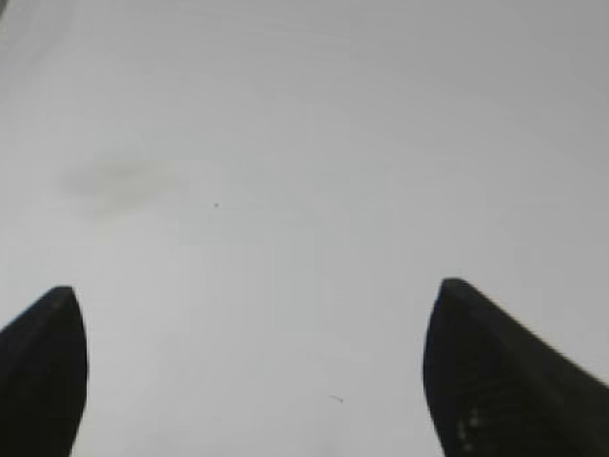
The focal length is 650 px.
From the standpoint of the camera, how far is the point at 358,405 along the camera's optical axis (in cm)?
30.1

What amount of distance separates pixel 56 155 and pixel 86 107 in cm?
3.2

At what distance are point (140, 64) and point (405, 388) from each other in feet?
0.73

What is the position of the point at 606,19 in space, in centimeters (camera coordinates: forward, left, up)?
(37.5, -16.9, 11.7)

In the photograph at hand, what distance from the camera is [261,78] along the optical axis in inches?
14.25

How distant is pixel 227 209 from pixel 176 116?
6.2cm

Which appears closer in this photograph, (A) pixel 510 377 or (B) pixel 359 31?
(A) pixel 510 377

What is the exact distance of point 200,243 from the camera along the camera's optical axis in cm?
32.7

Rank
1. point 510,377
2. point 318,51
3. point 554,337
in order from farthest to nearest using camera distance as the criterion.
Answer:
point 318,51 → point 554,337 → point 510,377

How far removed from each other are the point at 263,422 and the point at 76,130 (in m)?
0.18

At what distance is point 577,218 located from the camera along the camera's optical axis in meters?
0.33

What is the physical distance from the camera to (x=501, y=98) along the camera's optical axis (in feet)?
1.17

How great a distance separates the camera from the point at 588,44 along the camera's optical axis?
1.212 ft

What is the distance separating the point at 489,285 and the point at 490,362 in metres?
0.23

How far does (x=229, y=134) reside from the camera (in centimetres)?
34.9

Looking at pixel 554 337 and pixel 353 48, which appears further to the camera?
pixel 353 48

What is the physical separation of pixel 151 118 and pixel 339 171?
4.21 inches

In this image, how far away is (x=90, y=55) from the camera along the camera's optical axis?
366 mm

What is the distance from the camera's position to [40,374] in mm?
93

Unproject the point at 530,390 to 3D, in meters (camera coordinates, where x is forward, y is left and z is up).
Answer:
(0.088, -0.029, -0.021)

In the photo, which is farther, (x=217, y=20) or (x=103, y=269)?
(x=217, y=20)

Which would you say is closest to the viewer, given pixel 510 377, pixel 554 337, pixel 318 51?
pixel 510 377

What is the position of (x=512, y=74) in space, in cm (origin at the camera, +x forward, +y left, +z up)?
(36.3, -11.3, 8.4)
